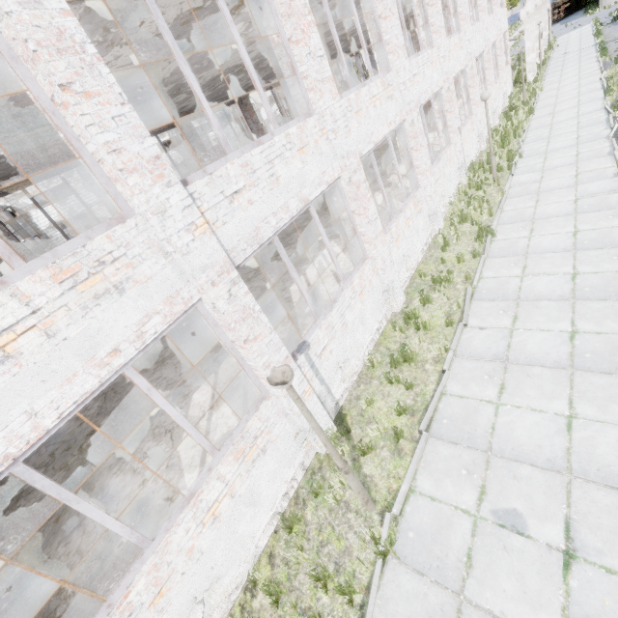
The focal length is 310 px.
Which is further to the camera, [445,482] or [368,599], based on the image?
[445,482]

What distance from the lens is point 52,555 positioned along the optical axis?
565cm

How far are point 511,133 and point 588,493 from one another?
723 inches

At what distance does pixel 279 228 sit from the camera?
5559mm

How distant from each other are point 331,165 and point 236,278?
373 centimetres

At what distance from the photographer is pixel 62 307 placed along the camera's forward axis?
10.6 ft

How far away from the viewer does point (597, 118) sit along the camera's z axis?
13688 mm

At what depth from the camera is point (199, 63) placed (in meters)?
9.09

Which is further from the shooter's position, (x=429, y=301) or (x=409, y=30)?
(x=409, y=30)

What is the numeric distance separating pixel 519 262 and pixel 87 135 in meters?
9.58

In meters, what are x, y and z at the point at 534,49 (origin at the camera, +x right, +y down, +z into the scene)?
(16.81, -19.32, 23.03)

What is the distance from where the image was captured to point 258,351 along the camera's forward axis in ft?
16.3

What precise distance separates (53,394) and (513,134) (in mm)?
20727

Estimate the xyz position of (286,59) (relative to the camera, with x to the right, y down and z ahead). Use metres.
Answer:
(-0.44, -4.89, 6.05)

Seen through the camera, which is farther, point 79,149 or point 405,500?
point 405,500

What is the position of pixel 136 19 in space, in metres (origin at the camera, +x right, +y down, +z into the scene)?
(-2.94, -4.92, 5.26)

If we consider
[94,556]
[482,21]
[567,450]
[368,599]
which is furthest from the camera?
[482,21]

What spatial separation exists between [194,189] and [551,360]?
690 centimetres

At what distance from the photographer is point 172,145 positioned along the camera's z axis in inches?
2064

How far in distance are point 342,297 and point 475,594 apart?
5174 millimetres

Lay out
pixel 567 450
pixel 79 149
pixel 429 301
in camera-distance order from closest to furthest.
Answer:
1. pixel 79 149
2. pixel 567 450
3. pixel 429 301

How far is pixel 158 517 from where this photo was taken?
17.5ft

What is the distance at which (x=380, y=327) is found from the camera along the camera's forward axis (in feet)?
27.9
